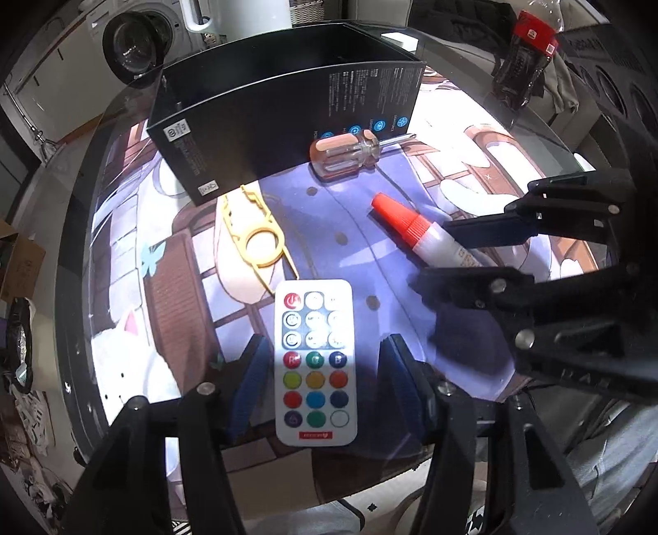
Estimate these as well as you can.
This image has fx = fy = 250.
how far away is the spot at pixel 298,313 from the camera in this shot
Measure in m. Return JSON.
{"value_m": 0.125}
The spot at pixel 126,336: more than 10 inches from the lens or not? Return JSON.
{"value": false}
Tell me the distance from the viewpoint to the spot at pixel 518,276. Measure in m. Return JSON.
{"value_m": 0.082}
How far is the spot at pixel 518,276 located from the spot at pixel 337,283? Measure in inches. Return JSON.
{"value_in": 3.4}
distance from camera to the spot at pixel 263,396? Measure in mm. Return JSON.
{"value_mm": 116}
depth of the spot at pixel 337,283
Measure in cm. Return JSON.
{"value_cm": 13.0}
